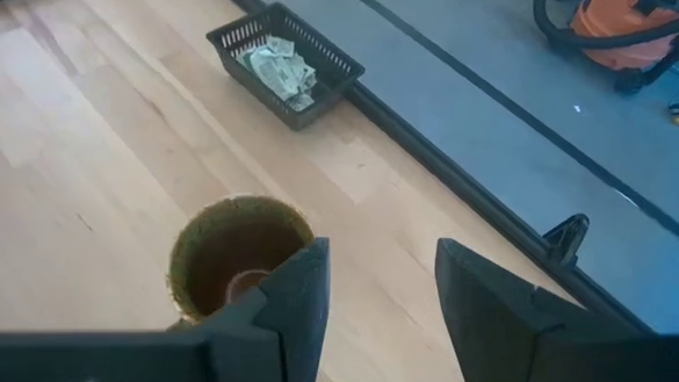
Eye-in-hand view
<question>Between the point at <570, 185> and the point at <677, 78>, what's closest to the camera?</question>
<answer>point at <570, 185></answer>
<question>So how far is the point at <570, 185> from the point at <635, 246>, in m?</question>
<answer>0.34</answer>
<question>Depth reading at the point at <573, 81>, in m?</question>
<answer>1.93</answer>
